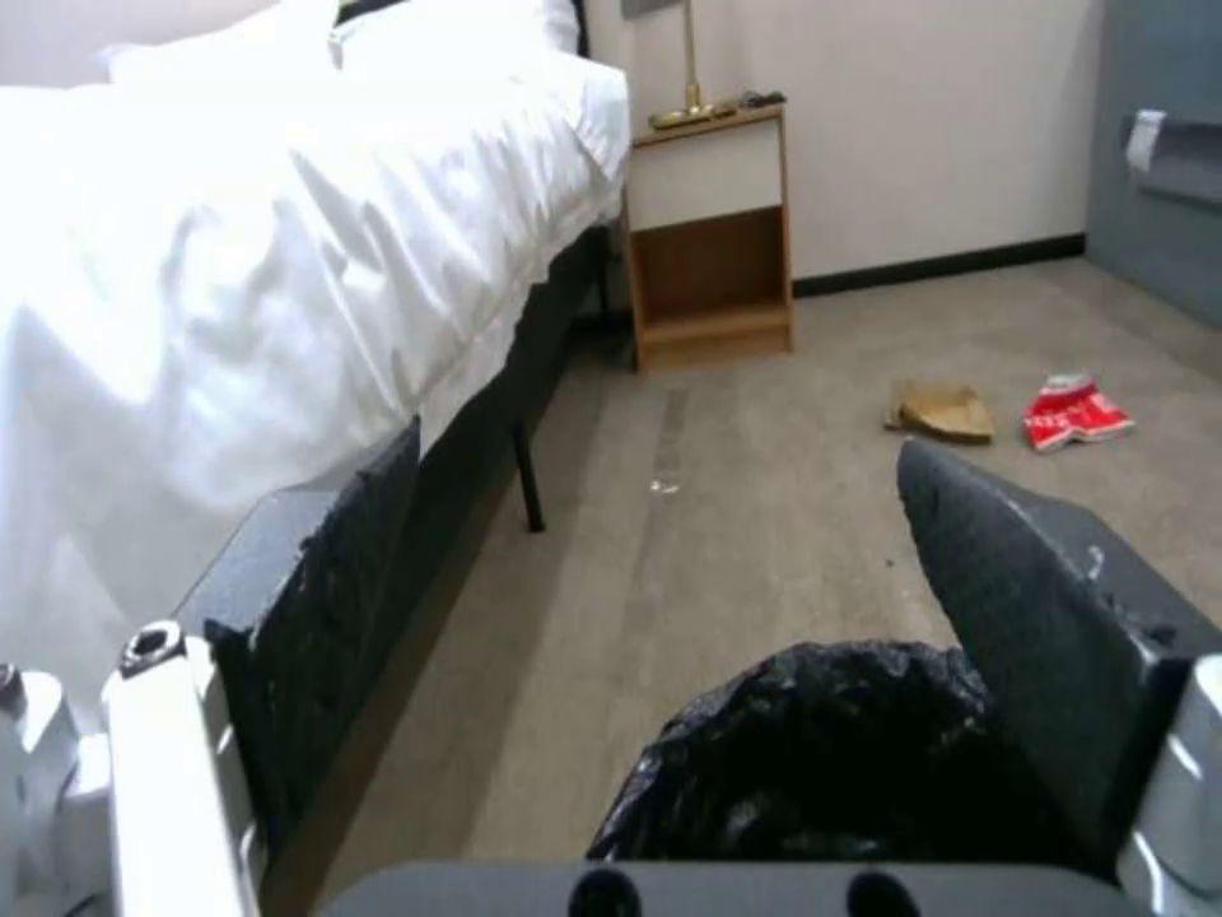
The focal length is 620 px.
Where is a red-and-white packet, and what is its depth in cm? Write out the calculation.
Position in the image: (1073, 410)
Opposite edges: (1022, 419), (1109, 399)
Apparent size = sqrt((1109 - 1022)^2 + (419 - 399)^2) = 89 px
Real size ≈ 14.9 cm
Distance = focal length * real size / apparent size = 620 * 14.9 / 89 = 103.8 cm
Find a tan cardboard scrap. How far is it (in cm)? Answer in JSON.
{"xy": [942, 410], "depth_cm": 109.2}
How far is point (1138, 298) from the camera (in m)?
1.430
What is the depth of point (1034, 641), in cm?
8.8
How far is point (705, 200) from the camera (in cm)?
148.6
